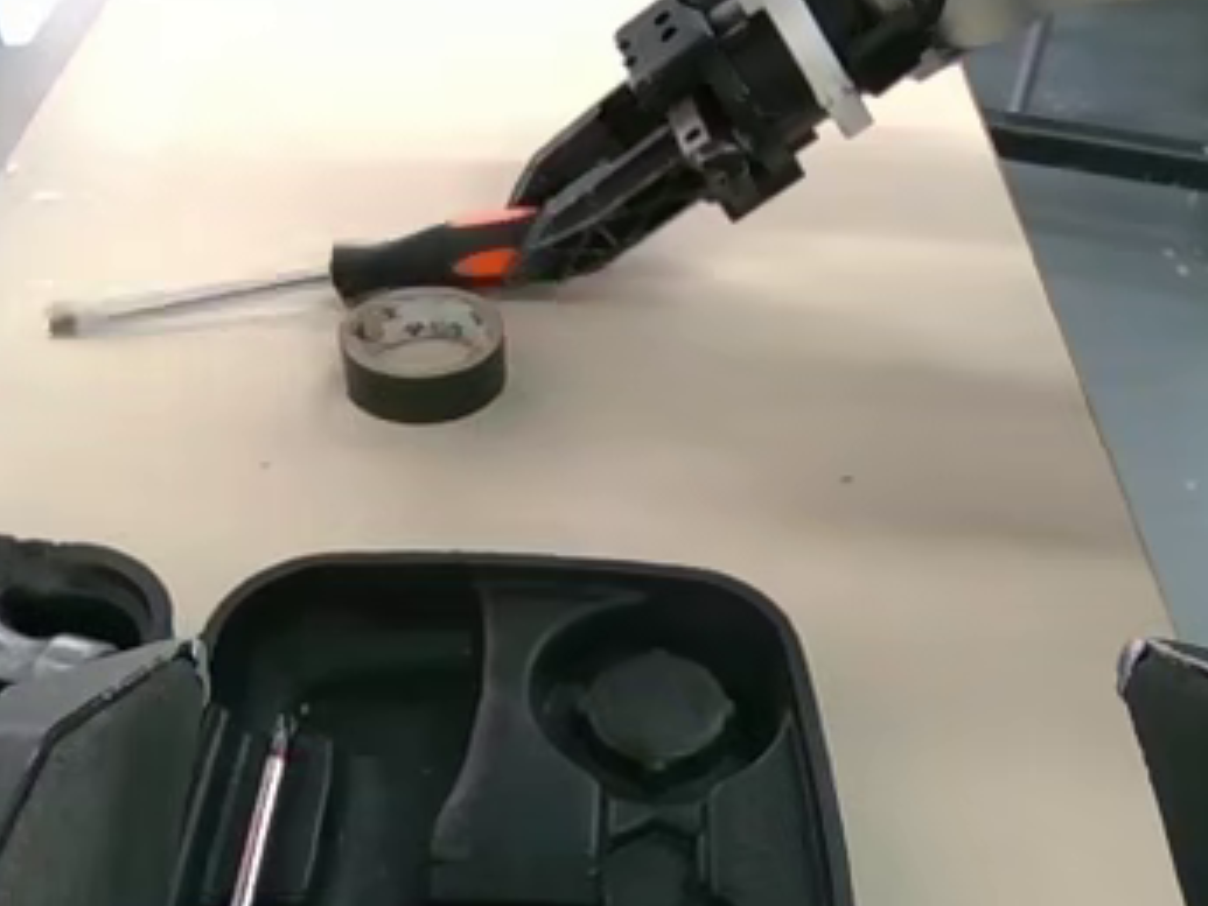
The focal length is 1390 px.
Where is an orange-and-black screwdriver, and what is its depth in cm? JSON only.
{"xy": [474, 250], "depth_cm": 46.2}
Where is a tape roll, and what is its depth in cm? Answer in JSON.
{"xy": [421, 351], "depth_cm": 42.9}
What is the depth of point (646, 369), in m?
0.445
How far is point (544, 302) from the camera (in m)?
0.473
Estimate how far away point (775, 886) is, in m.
0.274
